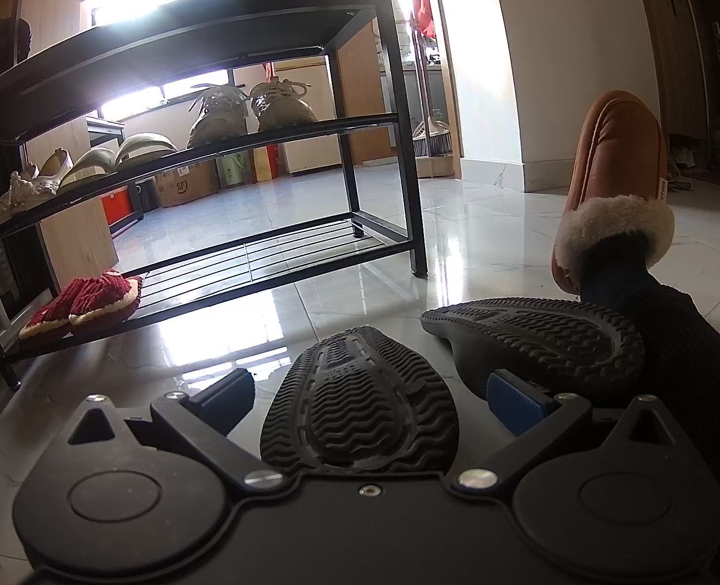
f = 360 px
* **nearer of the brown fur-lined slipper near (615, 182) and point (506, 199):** The brown fur-lined slipper near (615, 182)
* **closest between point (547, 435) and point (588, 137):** Point (547, 435)
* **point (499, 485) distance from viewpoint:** 53 mm
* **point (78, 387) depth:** 401 mm
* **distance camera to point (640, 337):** 192 mm
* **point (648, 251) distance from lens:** 304 mm
